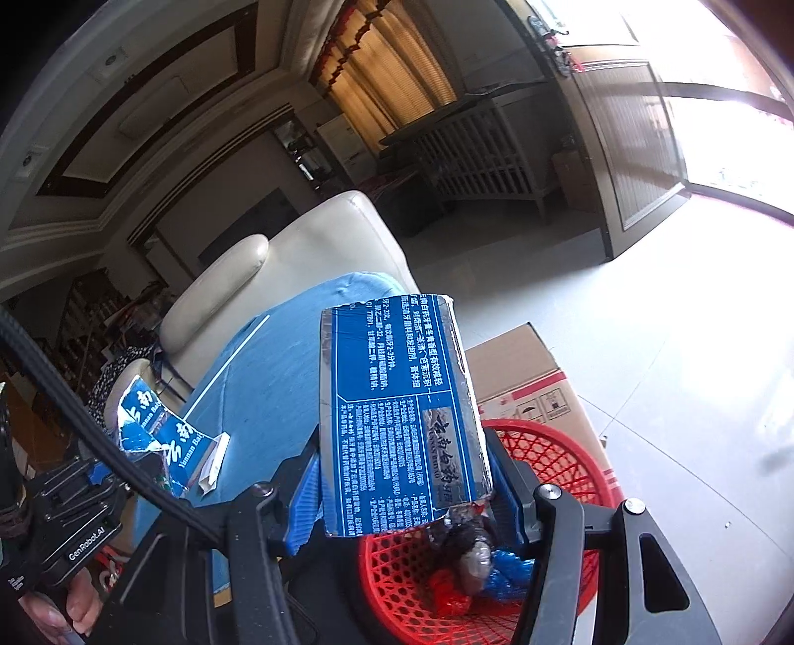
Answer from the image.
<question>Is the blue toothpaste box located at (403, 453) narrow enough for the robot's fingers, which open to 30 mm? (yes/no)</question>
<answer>no</answer>
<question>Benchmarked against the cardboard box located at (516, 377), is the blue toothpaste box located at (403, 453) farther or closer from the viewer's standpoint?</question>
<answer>closer</answer>
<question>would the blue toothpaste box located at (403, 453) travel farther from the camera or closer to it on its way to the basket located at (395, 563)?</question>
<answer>farther</answer>
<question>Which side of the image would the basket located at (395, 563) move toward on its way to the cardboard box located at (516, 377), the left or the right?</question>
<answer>right</answer>
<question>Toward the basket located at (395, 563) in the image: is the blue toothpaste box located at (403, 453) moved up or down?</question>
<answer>down</answer>
